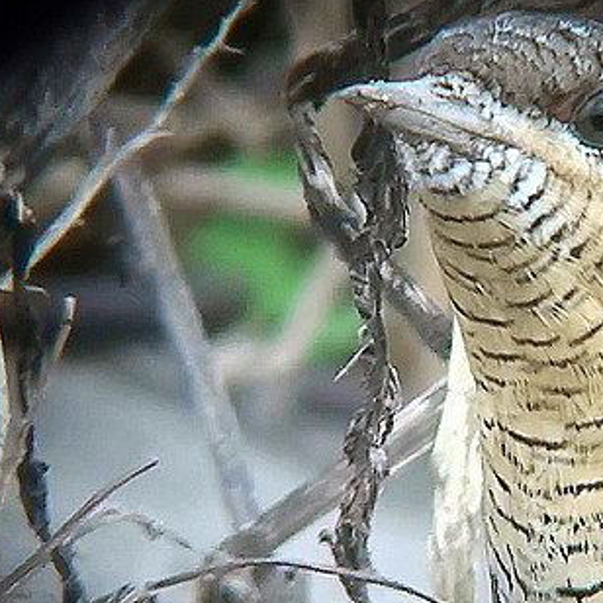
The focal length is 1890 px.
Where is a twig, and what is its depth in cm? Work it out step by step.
Position in the image: (186, 339)
Edge pixels: (128, 171), (249, 519)
Apparent size = √((249 - 128)² + (519 - 171)²) = 368 px
Actual size ≈ 3.8 cm
Distance = focal length × actual size / apparent size = 1890 × 3.8 / 368 = 19.5 cm
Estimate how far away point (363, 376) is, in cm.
20.1
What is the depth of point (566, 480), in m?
0.192
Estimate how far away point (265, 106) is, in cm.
19.5
